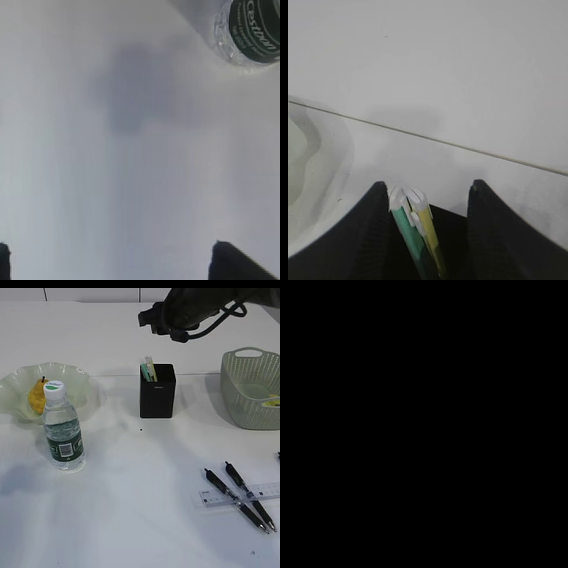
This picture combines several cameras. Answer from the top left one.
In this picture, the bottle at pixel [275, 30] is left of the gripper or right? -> right
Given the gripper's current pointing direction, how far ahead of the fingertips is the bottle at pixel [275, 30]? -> 13.3 cm
